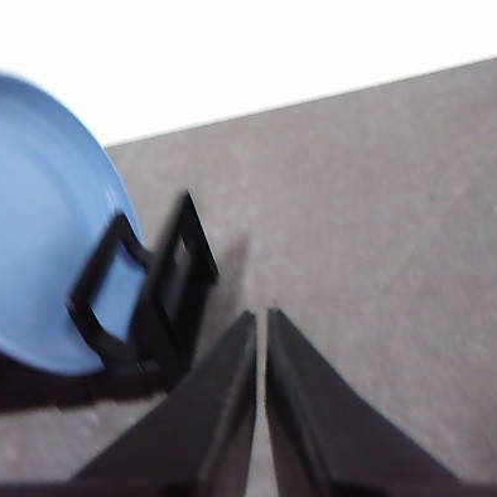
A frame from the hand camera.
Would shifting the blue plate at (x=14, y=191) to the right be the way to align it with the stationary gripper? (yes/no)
yes

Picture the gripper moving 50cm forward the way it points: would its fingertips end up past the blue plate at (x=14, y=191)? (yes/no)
yes

